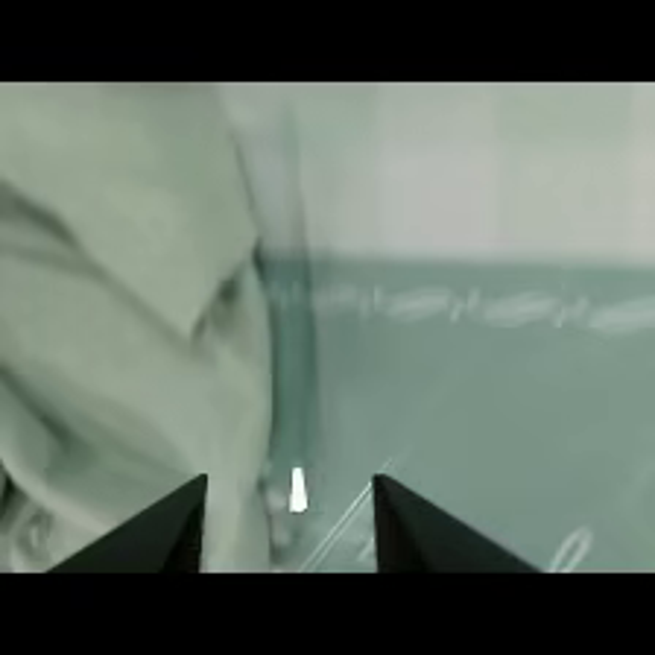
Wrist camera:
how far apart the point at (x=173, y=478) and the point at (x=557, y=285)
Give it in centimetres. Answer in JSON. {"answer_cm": 19.1}
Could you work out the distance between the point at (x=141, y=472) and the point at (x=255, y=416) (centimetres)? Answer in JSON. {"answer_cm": 7.0}
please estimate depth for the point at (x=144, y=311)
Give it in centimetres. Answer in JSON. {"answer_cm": 29.9}
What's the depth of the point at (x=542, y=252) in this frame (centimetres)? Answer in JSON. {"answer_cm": 22.6}
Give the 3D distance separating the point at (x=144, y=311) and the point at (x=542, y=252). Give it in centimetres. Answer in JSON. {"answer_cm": 16.6}
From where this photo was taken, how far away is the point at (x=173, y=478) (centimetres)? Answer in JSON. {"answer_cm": 32.1}
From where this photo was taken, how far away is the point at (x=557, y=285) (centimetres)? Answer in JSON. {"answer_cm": 22.7}
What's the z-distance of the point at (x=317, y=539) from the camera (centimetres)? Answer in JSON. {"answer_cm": 32.6}
